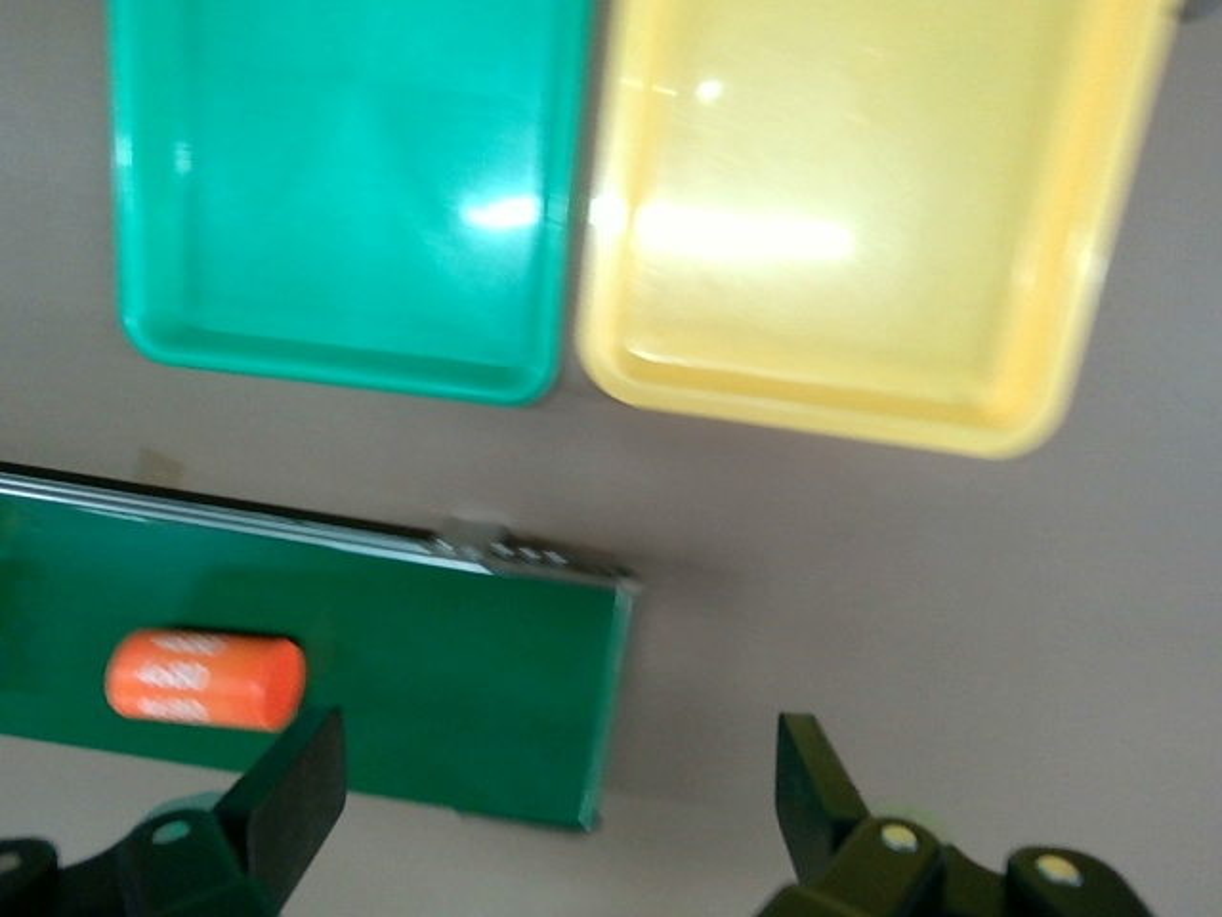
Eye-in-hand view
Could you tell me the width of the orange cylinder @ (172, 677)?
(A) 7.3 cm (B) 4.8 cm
B
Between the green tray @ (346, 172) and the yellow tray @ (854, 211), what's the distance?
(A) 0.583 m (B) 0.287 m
B
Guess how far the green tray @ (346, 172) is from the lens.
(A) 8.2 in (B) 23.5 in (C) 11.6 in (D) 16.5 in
D
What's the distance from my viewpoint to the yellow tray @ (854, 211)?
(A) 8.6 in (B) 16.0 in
B
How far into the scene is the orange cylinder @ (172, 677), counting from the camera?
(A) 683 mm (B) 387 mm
B
